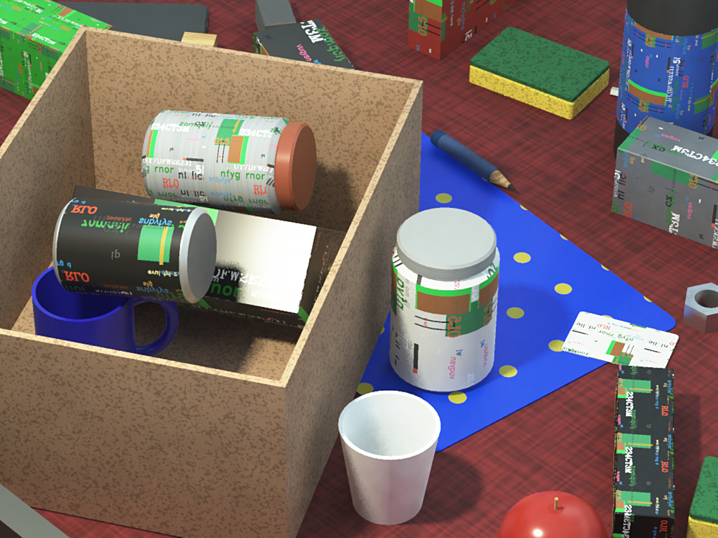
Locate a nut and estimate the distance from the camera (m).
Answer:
(702,307), 2.061 m

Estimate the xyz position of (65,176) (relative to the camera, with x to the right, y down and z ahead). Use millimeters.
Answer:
(-251, -79, 2121)

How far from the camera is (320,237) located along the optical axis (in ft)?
6.610

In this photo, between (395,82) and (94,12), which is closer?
(395,82)

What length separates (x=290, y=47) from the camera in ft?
7.429

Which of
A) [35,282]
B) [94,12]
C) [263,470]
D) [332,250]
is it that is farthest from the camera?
[94,12]

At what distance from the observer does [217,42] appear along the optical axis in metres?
2.403

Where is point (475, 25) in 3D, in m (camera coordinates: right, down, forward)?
(0.114, -0.237, 2.413)

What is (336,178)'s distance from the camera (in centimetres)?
212.9

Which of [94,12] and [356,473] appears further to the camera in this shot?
[94,12]

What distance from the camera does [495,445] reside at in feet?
6.419

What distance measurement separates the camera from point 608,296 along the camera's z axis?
2101mm

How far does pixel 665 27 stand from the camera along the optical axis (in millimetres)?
2135

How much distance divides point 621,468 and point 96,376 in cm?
40.5

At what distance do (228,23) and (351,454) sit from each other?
709 mm

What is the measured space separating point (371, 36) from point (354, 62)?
49mm

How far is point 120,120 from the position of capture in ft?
7.066

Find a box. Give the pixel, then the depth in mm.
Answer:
(644, 453), 1892 mm

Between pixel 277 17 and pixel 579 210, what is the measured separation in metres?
0.379
